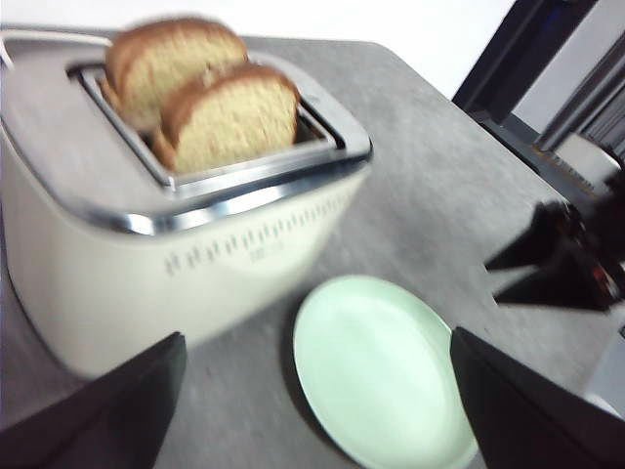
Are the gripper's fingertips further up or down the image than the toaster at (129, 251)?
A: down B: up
A
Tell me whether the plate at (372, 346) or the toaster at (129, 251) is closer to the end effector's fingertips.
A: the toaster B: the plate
A
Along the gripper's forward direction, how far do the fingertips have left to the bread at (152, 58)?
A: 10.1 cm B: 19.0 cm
B
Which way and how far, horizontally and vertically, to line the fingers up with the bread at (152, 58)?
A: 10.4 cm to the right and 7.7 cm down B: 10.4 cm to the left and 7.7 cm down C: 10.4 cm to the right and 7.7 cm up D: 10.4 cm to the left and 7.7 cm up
D
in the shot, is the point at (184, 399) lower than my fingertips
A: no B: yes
B
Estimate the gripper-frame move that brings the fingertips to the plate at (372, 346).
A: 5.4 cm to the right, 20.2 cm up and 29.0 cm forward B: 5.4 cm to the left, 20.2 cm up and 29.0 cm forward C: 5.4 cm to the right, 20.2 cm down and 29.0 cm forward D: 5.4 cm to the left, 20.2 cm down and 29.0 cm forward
C
